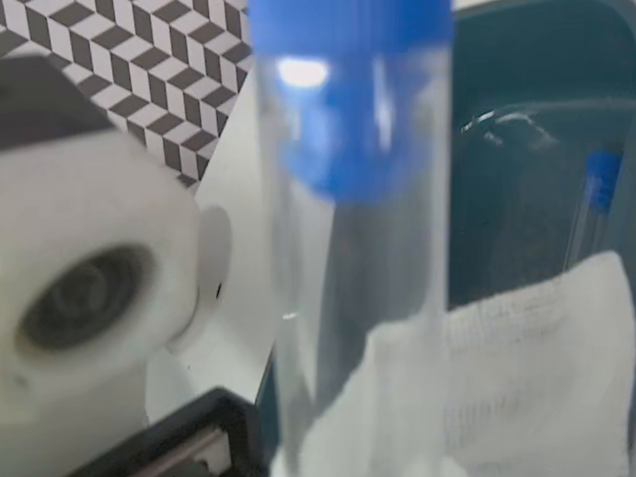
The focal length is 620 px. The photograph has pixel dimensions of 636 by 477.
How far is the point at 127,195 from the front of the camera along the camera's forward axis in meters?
0.081

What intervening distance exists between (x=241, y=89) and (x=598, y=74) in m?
0.391

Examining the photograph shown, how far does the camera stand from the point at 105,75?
0.583 meters

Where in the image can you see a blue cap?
[348, 145]

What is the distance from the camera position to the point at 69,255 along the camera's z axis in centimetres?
7.5

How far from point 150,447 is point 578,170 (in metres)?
0.217

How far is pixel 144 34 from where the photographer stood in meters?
0.588

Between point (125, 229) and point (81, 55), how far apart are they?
549mm

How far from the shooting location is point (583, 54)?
0.253 metres

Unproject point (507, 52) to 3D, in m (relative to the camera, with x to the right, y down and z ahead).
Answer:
(0.088, -0.080, 0.275)

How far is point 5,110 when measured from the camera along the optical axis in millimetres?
88

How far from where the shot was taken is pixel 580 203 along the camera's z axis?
27.0 centimetres

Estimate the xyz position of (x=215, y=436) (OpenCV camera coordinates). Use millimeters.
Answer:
(-24, 44, 154)

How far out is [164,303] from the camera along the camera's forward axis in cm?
9.0
